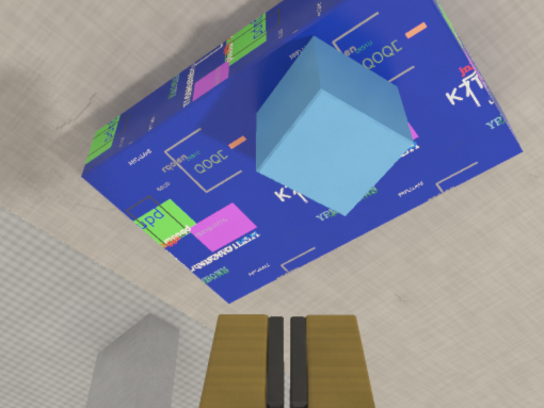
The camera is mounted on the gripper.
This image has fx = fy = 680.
est. distance the cube located at (331, 128) to the box located at (217, 100) (inches) = 1.6
farther one between the cube located at (331, 128) and the box located at (217, 100) = box
which nearer the spot at pixel (459, 384) or the spot at pixel (514, 48) = spot at pixel (514, 48)
